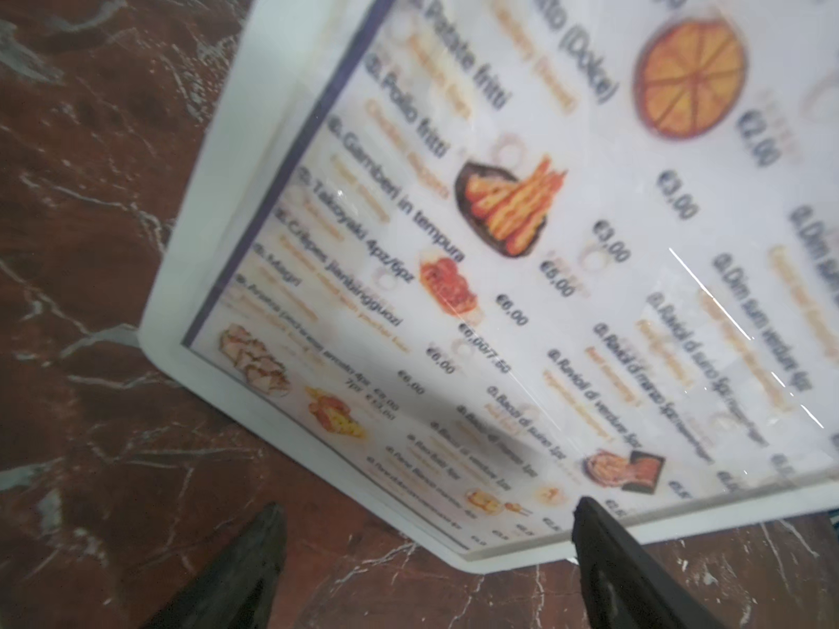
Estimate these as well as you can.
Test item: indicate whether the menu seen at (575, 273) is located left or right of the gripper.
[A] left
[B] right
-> B
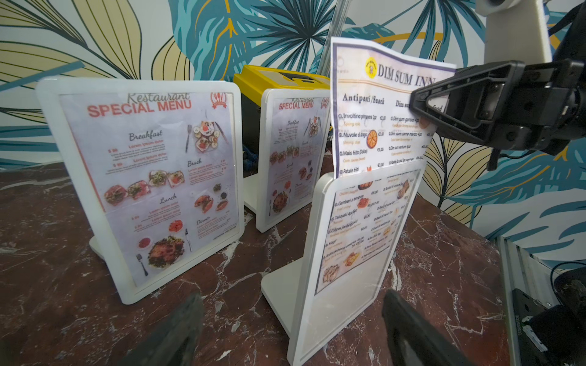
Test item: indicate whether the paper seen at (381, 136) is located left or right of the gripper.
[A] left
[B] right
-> B
